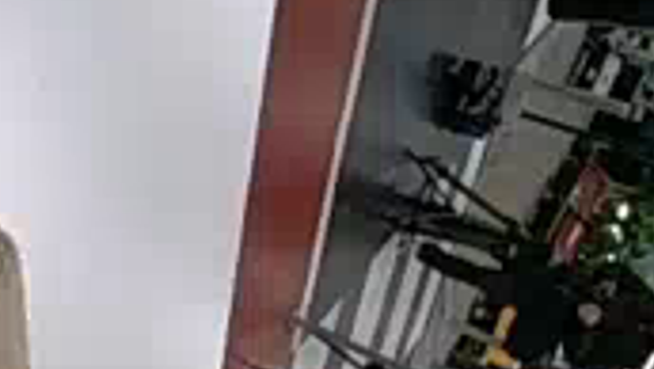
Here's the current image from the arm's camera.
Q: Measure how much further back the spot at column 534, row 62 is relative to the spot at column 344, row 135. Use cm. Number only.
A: 295.7
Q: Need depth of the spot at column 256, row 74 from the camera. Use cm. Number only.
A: 50.1
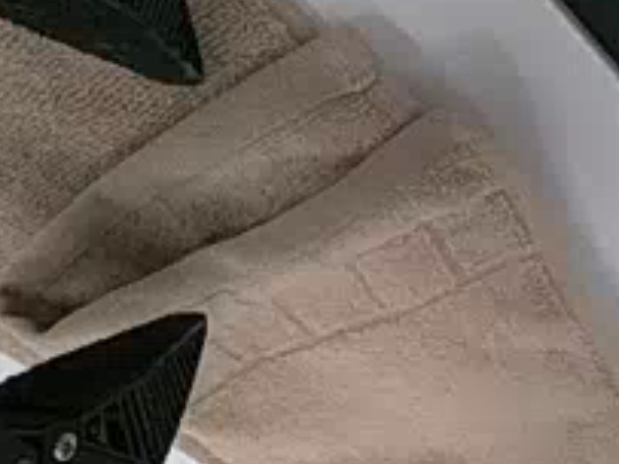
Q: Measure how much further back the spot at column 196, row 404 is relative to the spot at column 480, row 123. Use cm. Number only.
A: 6.8
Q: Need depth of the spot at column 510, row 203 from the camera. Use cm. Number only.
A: 21.0
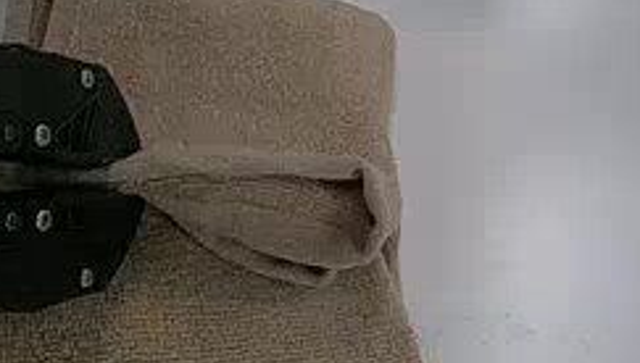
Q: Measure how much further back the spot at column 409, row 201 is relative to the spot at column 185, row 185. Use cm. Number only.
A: 7.9
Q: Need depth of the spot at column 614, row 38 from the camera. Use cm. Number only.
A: 46.7
